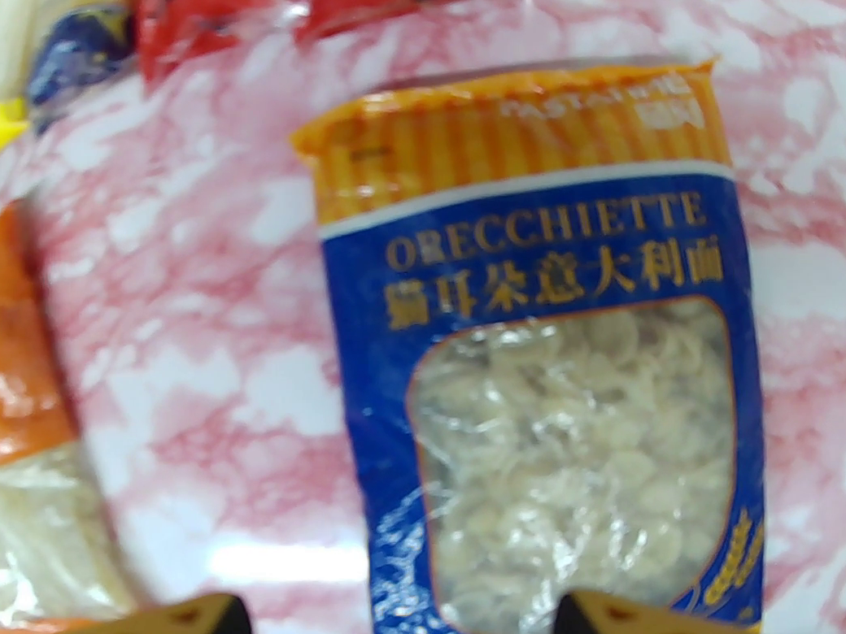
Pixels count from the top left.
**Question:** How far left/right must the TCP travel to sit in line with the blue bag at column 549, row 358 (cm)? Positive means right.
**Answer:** +4.7

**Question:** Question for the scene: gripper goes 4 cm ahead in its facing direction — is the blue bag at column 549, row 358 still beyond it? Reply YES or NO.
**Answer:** YES

